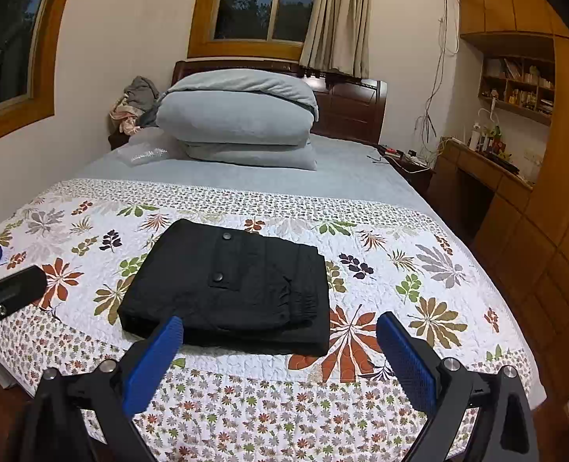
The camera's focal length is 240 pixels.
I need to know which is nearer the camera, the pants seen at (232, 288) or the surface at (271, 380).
The surface at (271, 380) is closer to the camera.
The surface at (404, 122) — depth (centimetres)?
The camera is 204.1cm from the surface at (404, 122).
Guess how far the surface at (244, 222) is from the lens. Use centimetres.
Roughly 65.1cm from the viewpoint.
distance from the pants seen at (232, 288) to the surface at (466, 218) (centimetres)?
My estimate is 233.7cm.
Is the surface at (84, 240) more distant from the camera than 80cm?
no
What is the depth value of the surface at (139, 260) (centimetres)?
The surface at (139, 260) sits about 46.0cm away.
